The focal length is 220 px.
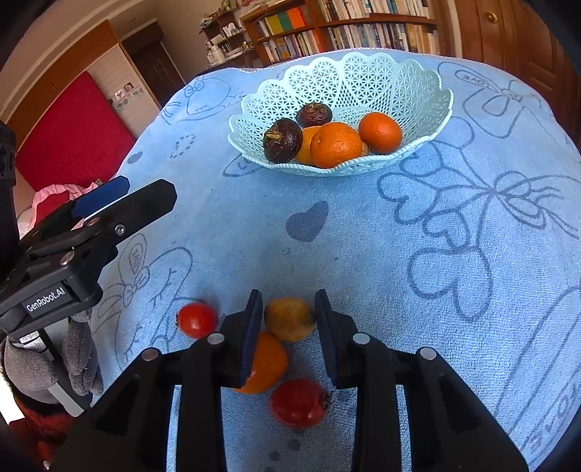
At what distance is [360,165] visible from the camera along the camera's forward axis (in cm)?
12.5

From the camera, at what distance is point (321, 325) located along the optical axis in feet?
0.33

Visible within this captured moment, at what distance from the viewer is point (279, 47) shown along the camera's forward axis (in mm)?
1368

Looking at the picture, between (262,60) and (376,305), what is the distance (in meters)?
2.25

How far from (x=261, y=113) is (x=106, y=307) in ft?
0.99

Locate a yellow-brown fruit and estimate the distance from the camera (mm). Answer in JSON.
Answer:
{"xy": [289, 318], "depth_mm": 112}

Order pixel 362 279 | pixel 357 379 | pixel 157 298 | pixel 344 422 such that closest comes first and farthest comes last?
1. pixel 357 379
2. pixel 344 422
3. pixel 362 279
4. pixel 157 298

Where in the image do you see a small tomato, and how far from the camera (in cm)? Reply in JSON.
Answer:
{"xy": [196, 320], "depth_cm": 13.3}

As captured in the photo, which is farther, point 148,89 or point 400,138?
point 148,89

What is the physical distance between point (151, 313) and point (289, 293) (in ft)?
0.43

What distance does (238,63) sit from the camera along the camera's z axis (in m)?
1.54

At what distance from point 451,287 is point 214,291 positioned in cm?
16.5

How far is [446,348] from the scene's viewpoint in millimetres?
89

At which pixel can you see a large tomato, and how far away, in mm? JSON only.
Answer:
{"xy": [299, 402], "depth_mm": 86}

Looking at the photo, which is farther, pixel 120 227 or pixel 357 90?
pixel 357 90

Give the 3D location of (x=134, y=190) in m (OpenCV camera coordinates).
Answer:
(-0.256, -0.082, 0.301)

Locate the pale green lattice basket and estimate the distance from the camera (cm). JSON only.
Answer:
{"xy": [418, 84], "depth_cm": 16.2}

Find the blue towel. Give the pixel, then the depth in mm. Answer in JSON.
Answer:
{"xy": [363, 254], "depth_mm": 139}

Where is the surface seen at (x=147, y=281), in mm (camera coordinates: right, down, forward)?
(-146, 43, 195)

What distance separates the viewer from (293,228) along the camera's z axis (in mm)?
170

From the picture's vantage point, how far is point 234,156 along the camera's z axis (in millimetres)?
258

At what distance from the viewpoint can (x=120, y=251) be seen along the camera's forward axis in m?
0.25
